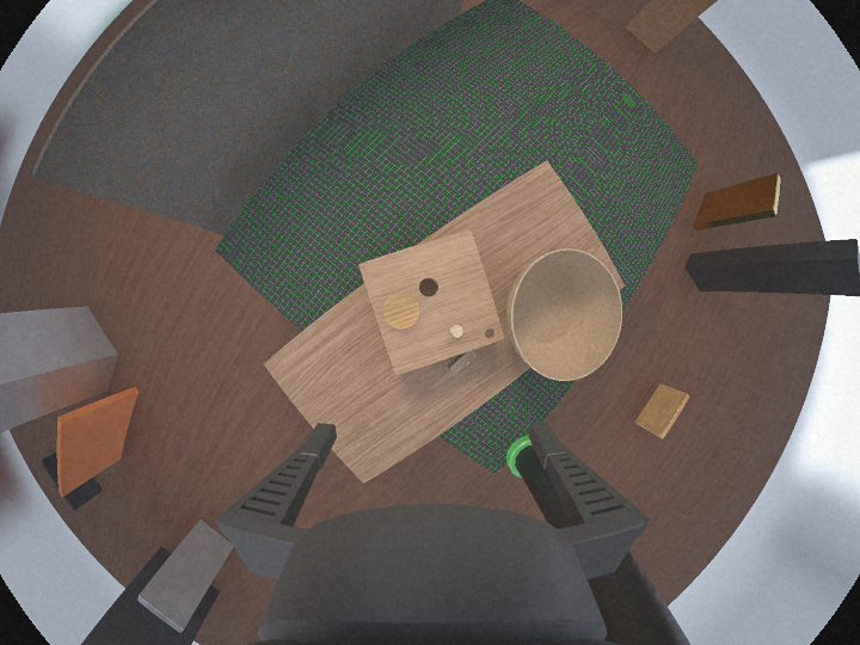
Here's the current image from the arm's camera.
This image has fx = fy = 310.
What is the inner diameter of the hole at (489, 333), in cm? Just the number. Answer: 1.5
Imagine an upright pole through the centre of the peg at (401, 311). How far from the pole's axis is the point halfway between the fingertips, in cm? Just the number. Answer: 4.1
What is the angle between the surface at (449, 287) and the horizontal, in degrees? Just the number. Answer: 0
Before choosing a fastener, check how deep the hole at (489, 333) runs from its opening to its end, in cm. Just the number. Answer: 0.8
